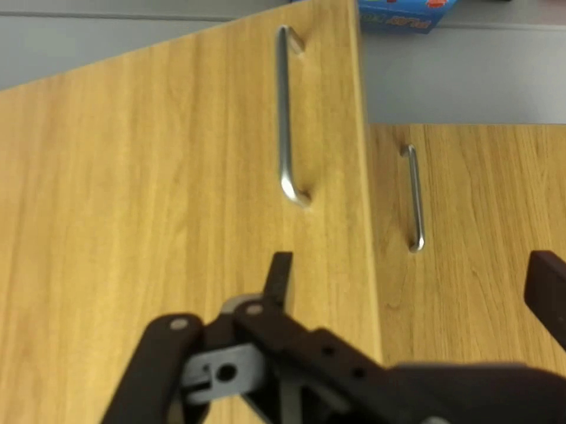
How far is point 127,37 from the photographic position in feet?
2.922

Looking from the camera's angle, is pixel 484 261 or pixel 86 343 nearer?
pixel 86 343

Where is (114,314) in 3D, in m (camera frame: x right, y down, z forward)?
(-0.114, 0.070, 0.306)

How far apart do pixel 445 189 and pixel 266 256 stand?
0.249 m

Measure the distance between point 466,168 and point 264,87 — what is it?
0.253 meters

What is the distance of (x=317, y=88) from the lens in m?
0.277

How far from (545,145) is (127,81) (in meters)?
0.418

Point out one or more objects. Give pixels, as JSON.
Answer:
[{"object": "play food box", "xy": [400, 14]}]

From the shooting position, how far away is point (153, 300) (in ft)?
0.975

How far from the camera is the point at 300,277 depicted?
25.3cm

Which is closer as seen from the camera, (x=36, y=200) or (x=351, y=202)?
(x=351, y=202)

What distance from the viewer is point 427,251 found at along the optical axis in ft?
1.372

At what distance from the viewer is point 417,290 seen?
40.9 centimetres

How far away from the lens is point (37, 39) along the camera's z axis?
893mm

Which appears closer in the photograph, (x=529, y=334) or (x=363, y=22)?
(x=529, y=334)

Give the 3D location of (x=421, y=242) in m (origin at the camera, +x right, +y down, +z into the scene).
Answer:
(0.130, 0.029, 0.395)

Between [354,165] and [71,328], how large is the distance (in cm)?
22.8

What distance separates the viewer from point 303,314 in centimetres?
24.5
